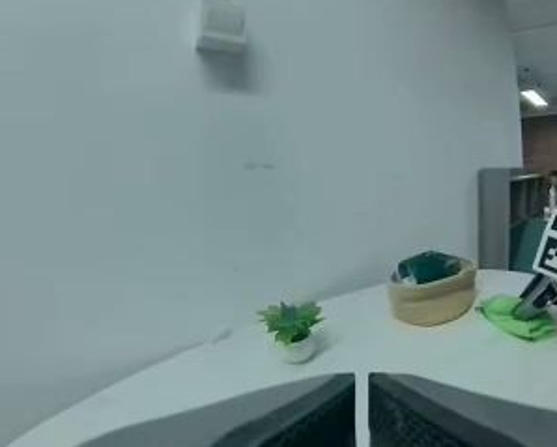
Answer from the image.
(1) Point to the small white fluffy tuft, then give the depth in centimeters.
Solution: I don't see any small white fluffy tuft in this image.
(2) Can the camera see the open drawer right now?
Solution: No.
(3) Checking: how far is the spot at pixel x=511, y=64 from my camera right now? Reply in plain English.
Solution: 131.0 centimetres from the camera.
(4) From where the camera stands, is the basket or the spot at pixel x=507, y=109 closer? Reply in plain English.
Solution: The basket sits closer.
(5) Could you tell me how far apart the counter located at x=223, y=380 and the spot at pixel x=114, y=348 really are? Reply in plain English.
Solution: Estimated: 20.9 centimetres.
(6) Point to the plant, then give the depth in centimeters.
Solution: x=292, y=326, 42.0 centimetres
